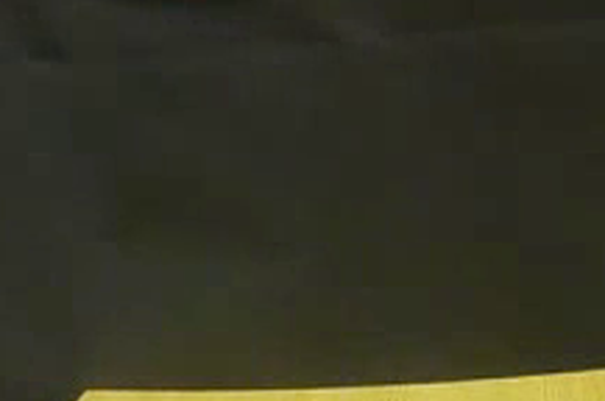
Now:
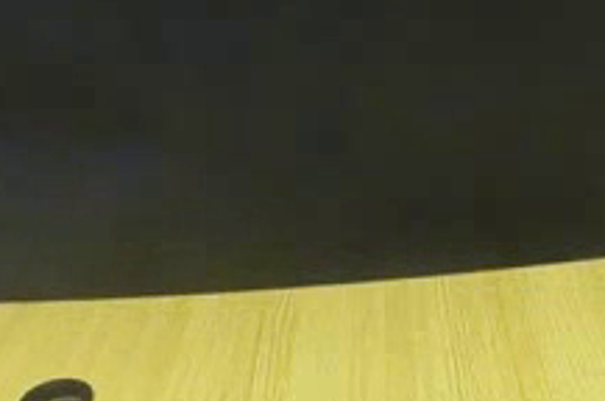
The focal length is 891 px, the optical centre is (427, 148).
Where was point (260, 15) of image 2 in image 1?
[375, 133]
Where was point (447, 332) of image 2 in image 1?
out of view
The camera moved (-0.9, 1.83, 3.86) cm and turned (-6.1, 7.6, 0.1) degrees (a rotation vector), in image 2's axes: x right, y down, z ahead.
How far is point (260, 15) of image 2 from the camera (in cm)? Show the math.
Match in image 1: (375, 133)
Lens distortion: too large to triangulate
Depth by eye ≈ 50.5 cm
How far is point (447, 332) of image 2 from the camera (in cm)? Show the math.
Match in image 1: out of view, so can't triangulate
Depth by eye ≈ 59.1 cm
